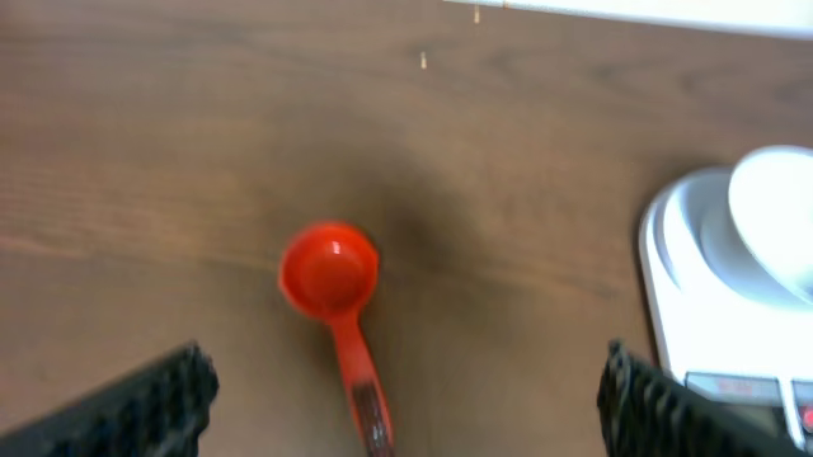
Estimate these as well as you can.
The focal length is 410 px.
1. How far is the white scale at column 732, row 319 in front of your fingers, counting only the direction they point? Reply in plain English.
Approximately 15.4cm.
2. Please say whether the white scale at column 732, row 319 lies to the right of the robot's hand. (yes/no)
yes
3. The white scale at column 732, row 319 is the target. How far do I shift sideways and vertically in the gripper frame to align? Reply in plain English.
The gripper should go 22.1cm right and 10.6cm down.
